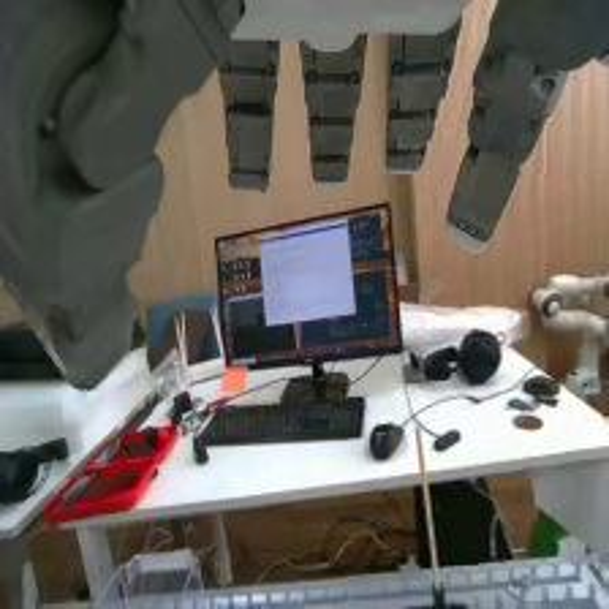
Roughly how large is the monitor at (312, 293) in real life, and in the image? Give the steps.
Actual size ≈ 51.8 cm
Edges: (221, 302), (394, 286)
Apparent size = √((394 - 221)² + (302 - 286)²) = 174 px
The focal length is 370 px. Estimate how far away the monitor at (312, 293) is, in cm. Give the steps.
Depth = focal length × actual size / apparent size = 370 × 51.8 / 174 = 110.1 cm
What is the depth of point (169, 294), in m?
2.886
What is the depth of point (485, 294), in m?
2.428
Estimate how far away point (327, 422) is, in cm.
92.3
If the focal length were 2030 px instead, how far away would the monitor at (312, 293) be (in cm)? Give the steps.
Depth = focal length × actual size / apparent size = 2030 × 51.8 / 174 = 604.3 cm
